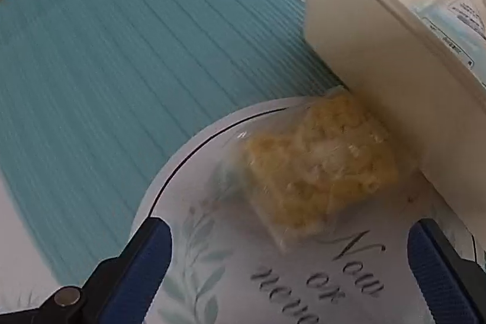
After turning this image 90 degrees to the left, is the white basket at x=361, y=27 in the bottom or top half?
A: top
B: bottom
A
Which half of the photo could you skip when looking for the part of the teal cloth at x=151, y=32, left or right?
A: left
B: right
B
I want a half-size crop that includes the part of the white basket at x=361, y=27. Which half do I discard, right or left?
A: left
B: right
A
